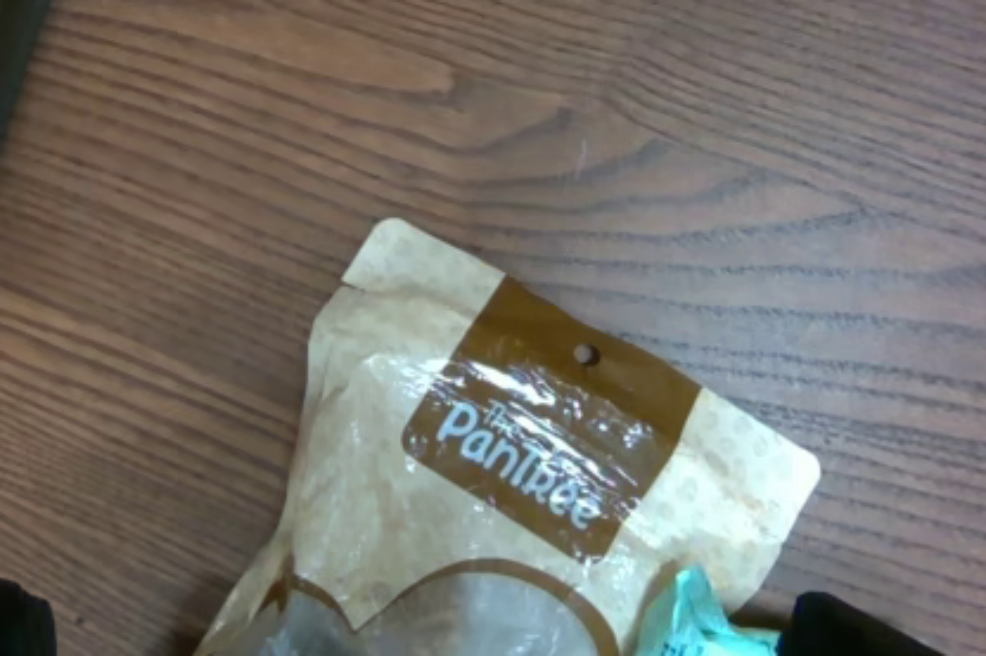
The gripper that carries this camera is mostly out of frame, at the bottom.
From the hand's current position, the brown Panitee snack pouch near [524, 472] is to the right.
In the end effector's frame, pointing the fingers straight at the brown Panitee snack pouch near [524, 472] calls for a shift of 0.03 metres right and 0.06 metres down.
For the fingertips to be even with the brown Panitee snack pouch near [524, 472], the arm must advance 0.12 metres.
